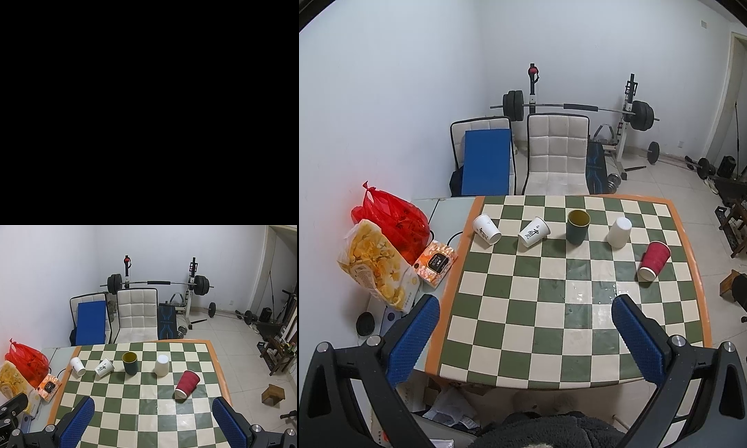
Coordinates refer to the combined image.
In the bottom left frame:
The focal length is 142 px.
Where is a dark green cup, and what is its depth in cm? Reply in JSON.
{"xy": [130, 362], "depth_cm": 64.9}
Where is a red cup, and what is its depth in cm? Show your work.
Pixel: (187, 384)
Endpoints: (179, 397), (194, 372)
Size in the image = sqrt((194 - 179)^2 + (397 - 372)^2) = 29 px
Physical size: about 13.3 cm
Distance from the camera = focal length * physical size / size in the image = 142 * 13.3 / 29 = 65.1 cm
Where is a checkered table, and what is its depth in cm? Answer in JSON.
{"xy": [154, 430], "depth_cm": 53.2}
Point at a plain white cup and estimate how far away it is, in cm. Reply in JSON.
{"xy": [162, 365], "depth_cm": 67.4}
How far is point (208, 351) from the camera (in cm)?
85.4
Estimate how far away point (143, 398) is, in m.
0.639
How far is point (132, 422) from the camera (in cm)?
55.7
